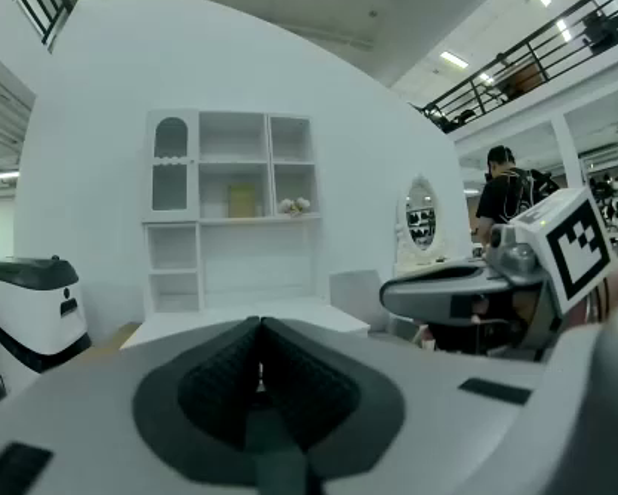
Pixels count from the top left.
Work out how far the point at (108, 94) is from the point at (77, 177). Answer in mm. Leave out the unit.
651

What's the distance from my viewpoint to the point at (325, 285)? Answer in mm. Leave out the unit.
1343

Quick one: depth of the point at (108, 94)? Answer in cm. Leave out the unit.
91.4

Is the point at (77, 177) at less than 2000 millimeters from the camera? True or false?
True.

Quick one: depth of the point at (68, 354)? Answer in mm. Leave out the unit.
637

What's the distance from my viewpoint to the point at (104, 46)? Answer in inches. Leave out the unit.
32.9

